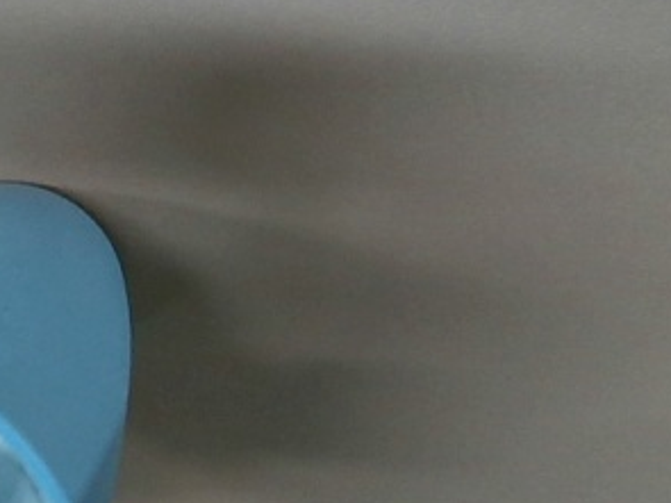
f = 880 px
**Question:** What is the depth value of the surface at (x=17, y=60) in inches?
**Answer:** 7.7 inches

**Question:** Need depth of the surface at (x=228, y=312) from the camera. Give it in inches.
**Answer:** 8.8 inches

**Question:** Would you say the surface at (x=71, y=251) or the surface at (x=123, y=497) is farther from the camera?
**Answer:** the surface at (x=123, y=497)

